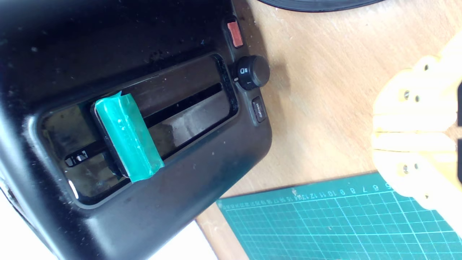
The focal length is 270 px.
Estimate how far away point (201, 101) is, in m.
0.24
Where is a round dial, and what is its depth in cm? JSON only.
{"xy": [252, 72], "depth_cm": 26.3}
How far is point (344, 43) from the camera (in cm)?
25.1
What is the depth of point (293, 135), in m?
0.33
